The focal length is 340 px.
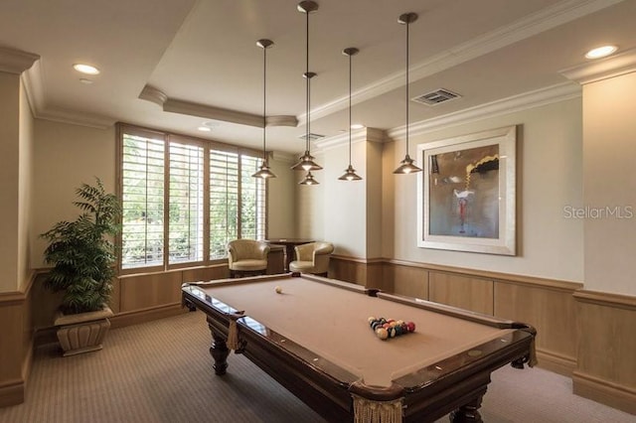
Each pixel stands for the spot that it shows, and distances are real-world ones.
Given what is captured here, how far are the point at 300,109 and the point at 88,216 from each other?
9.53 ft

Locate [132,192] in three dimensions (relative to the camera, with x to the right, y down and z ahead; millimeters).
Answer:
(-2592, -271, 4727)

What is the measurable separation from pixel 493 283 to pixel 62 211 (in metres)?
5.17

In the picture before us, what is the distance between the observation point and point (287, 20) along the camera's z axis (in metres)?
2.45

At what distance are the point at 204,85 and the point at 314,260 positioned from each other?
282 cm

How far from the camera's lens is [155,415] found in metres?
2.54

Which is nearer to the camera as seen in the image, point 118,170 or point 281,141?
point 118,170

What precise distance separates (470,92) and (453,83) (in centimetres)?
35

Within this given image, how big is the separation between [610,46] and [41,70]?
464 cm

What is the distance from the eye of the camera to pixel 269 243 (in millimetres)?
5832

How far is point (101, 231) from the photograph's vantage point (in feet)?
12.4

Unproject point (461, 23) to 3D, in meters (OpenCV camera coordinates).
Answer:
(1.03, -1.35, 2.42)

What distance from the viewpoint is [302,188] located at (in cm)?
680

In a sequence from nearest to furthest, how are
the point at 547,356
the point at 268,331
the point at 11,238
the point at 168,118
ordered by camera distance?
the point at 268,331 → the point at 11,238 → the point at 547,356 → the point at 168,118

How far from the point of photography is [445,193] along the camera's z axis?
4344 mm

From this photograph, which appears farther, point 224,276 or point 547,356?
point 224,276

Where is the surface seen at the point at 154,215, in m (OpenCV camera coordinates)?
(-2.38, 0.07, 4.93)

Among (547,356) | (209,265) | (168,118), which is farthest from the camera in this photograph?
(209,265)

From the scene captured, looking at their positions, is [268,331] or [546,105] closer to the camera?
[268,331]

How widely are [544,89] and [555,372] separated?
2.81 meters

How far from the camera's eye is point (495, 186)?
3.87m

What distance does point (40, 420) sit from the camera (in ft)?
8.15

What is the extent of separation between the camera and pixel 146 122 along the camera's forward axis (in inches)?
183
